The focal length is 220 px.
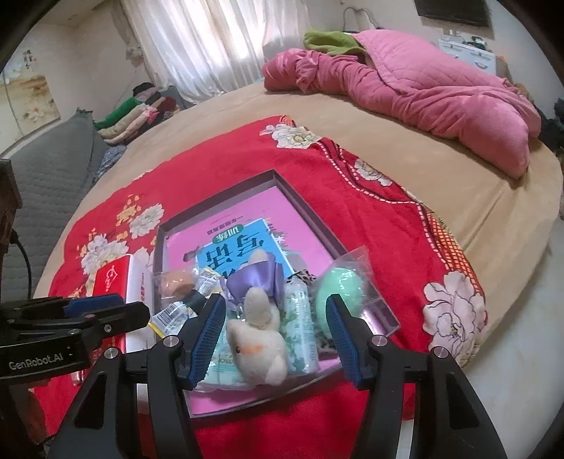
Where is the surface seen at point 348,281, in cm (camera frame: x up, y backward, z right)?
(-3.1, -16.3, 5.5)

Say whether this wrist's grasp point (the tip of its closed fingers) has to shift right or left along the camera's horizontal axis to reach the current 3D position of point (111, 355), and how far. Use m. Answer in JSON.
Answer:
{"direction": "left", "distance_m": 0.064}

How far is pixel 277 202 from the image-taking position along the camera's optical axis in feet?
1.09

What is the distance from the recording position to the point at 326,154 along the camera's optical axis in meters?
0.38

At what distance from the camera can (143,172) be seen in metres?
0.67

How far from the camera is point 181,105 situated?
2.00m

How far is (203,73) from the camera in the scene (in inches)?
73.78

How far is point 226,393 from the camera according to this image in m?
0.17

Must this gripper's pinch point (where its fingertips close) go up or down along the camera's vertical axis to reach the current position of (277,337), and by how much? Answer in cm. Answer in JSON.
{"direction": "down", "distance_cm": 2.4}

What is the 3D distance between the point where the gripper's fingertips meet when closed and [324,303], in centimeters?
5.2

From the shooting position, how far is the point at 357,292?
159 millimetres

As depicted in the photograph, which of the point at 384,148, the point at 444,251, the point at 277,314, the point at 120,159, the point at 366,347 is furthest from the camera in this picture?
the point at 120,159

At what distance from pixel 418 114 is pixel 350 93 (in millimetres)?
305

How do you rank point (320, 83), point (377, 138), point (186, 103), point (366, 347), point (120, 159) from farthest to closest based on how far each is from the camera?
point (186, 103) > point (120, 159) > point (320, 83) > point (377, 138) > point (366, 347)

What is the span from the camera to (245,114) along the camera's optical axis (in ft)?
2.50

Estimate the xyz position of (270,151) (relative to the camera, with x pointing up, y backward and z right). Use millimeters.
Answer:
(185, -422, -16)

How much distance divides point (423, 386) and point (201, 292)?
20.7 cm

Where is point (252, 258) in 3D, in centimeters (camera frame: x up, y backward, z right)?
(-1.3, -17.3, -2.0)

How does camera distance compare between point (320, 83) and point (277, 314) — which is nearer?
point (277, 314)

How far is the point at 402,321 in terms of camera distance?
0.17 metres

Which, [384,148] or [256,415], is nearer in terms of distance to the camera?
[256,415]

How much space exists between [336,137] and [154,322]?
1.624ft

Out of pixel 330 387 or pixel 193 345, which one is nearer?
pixel 193 345

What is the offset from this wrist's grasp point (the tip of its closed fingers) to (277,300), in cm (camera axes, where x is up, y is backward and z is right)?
(-0.5, -2.1, -0.1)

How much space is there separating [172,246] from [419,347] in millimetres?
364

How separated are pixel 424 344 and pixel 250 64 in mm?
2947

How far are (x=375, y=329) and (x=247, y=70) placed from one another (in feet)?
9.49
